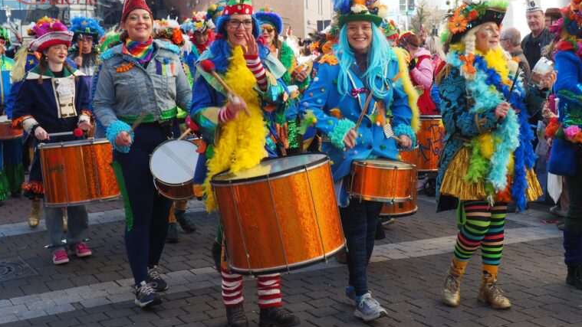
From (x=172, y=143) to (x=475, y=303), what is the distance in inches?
95.1

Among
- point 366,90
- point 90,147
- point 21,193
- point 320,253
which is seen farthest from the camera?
point 21,193

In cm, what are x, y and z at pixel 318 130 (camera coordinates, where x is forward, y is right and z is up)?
(488, 18, 22)

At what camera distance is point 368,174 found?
456 centimetres

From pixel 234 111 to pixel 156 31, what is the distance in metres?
4.14

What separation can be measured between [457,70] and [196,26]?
4.87 metres

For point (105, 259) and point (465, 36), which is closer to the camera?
point (465, 36)

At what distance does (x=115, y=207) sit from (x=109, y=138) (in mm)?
4489

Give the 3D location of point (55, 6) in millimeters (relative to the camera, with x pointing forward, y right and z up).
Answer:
(43870, -14125, 9432)

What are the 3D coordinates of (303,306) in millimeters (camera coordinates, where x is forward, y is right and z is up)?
(5026, 84, -985)

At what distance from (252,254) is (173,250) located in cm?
304

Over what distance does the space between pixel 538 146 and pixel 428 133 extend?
2.07 m

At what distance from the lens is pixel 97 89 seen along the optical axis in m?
5.21

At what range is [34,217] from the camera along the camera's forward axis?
811 centimetres

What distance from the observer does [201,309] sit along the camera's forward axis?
505 centimetres

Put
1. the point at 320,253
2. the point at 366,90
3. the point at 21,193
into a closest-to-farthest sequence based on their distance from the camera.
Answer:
the point at 320,253 → the point at 366,90 → the point at 21,193

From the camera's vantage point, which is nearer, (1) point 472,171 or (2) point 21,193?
(1) point 472,171

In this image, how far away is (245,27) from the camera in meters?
4.49

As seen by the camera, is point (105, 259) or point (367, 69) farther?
point (105, 259)

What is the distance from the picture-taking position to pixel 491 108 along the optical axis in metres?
4.80

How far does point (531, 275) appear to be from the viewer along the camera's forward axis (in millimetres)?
5732

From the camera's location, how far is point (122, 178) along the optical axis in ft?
16.9

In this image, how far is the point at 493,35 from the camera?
4.94m
